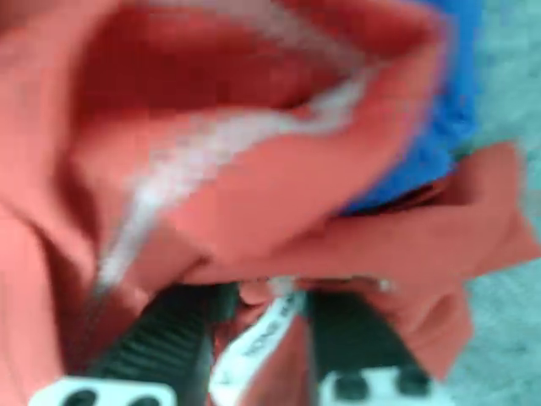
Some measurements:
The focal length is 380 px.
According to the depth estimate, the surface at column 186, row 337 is 9.3 cm from the camera.
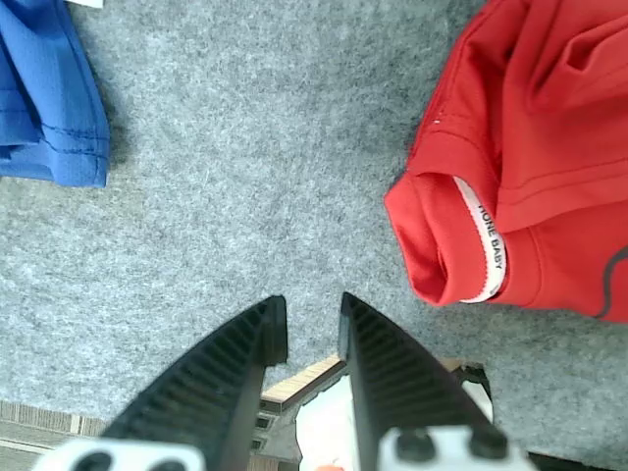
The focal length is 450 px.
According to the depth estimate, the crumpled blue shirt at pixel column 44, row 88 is 11.3 cm from the camera.
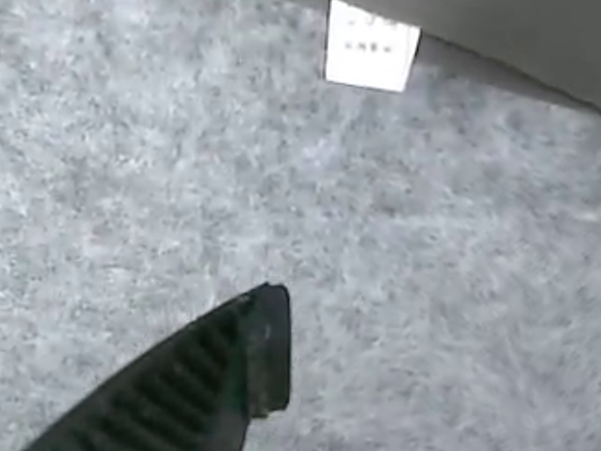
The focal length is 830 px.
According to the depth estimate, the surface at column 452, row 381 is 20.2 cm from the camera.
